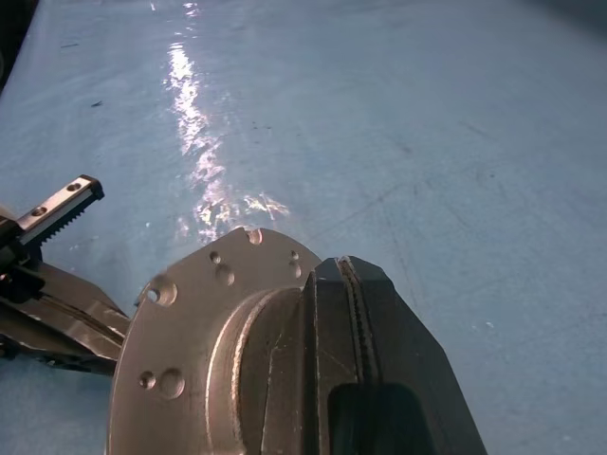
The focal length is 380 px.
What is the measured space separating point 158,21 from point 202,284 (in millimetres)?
435

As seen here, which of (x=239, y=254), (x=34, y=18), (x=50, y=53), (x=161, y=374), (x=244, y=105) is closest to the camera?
(x=161, y=374)

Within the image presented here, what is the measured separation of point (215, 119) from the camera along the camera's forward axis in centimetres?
30.3

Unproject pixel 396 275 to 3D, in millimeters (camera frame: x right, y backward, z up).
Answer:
(53, -206, -26)

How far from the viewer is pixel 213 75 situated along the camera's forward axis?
34.8 centimetres

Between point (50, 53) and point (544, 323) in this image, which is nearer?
point (544, 323)

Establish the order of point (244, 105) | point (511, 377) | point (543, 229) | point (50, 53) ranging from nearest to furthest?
point (511, 377) < point (543, 229) < point (244, 105) < point (50, 53)

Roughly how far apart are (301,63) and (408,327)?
0.336m

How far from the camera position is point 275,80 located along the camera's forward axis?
339 millimetres

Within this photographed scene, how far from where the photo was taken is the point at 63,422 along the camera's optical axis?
0.161 meters

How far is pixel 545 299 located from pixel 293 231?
0.141 m

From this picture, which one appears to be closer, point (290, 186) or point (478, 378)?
point (478, 378)

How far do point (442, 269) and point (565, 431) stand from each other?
0.087m

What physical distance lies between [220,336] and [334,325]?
0.038m

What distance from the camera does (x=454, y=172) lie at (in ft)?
0.837

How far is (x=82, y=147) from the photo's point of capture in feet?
0.932

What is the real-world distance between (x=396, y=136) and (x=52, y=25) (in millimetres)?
419

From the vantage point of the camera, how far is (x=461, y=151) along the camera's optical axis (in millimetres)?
269

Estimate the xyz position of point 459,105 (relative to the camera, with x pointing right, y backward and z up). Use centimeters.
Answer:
(13.0, -30.5, 10.0)

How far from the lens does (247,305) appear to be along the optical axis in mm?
101

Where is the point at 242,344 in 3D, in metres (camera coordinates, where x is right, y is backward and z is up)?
(-0.014, -0.088, -0.028)

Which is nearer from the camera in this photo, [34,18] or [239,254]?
[239,254]

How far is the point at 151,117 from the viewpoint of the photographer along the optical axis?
0.308m
